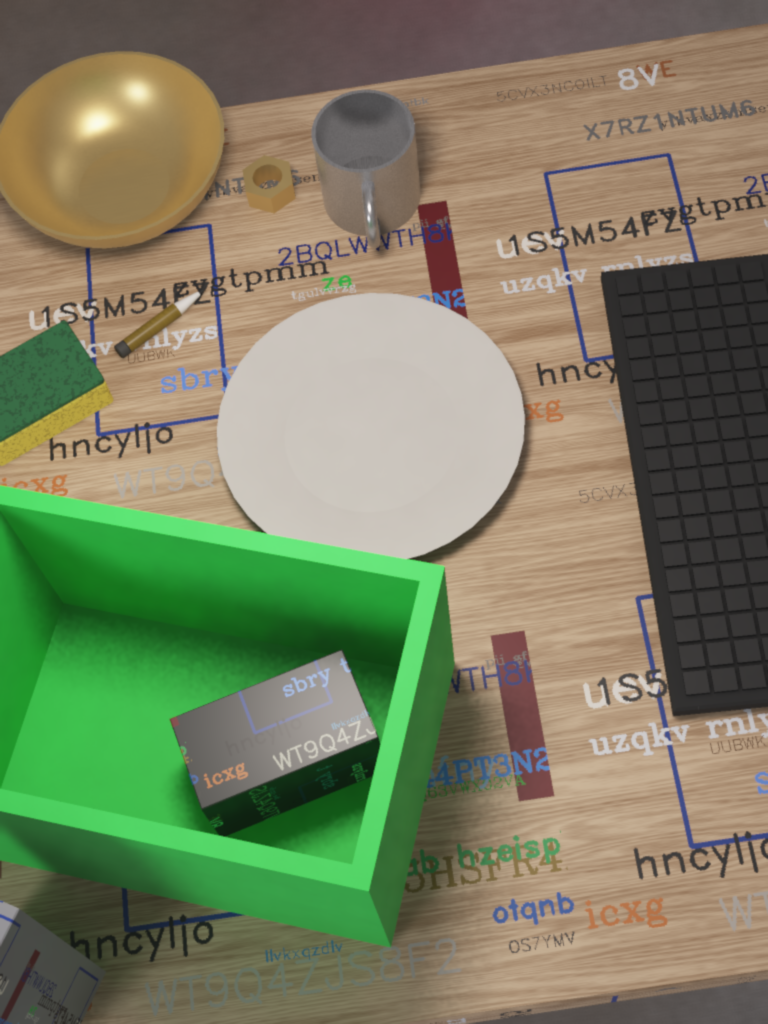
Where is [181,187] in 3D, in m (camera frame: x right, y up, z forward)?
(-0.166, 0.266, 1.302)

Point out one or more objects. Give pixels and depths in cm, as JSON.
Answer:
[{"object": "mug", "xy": [367, 144], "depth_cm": 129.0}, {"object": "bowl", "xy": [110, 149], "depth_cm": 132.7}]

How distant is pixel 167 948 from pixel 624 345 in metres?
0.546

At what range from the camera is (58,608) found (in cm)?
114.4

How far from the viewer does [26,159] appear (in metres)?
1.297

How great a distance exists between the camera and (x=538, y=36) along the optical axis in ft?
7.088

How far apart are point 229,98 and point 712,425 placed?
47.31 inches

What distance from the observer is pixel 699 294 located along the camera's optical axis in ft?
3.961

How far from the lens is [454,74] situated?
1339 millimetres

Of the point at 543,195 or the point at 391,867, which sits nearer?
the point at 391,867

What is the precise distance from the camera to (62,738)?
1.108 m

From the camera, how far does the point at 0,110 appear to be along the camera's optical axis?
85.70 inches

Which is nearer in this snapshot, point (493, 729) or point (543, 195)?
point (493, 729)

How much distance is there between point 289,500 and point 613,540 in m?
0.238

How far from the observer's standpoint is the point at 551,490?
1165mm

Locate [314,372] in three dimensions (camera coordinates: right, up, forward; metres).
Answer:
(-0.053, 0.107, 1.217)

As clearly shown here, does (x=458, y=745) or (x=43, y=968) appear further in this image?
(x=458, y=745)

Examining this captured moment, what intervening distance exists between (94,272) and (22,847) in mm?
488
